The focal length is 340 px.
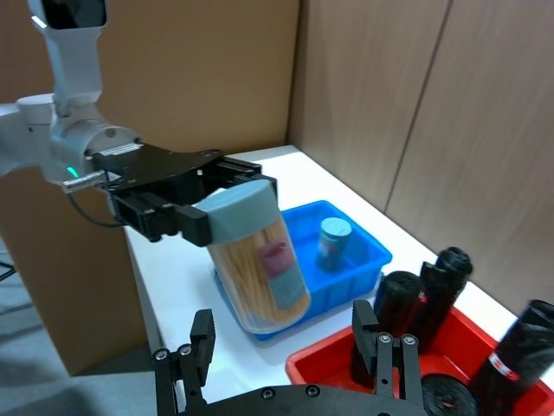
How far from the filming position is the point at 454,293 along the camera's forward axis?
39.1cm

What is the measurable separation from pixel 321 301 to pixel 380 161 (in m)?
0.357

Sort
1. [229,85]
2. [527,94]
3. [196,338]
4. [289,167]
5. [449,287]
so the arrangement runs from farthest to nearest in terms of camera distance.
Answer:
[289,167]
[229,85]
[527,94]
[449,287]
[196,338]

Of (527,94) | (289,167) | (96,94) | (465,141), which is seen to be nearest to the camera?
(96,94)

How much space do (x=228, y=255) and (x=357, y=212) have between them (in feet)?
1.912

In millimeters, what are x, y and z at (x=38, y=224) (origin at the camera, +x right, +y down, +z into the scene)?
(-511, 35, 728)

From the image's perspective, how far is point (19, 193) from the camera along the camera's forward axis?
0.675m

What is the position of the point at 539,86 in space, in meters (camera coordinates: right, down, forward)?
(0.344, -0.159, 0.440)

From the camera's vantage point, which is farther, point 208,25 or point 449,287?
point 208,25

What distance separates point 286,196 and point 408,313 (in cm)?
45.4

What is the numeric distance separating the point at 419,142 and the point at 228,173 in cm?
48.7

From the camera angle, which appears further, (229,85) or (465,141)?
(229,85)

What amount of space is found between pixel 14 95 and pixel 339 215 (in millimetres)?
610

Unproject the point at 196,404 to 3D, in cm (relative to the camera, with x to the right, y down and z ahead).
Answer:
(-2.8, 6.9, 12.0)

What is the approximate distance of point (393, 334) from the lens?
1.179 ft

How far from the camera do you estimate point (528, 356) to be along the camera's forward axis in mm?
327

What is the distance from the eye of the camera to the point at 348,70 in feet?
2.372

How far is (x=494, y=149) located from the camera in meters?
0.505

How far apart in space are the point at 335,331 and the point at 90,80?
421 mm

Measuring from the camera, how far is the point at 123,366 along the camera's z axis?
1.056m

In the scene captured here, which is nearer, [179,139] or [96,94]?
[96,94]

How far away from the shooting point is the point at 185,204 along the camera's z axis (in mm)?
229

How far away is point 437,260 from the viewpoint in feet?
1.319
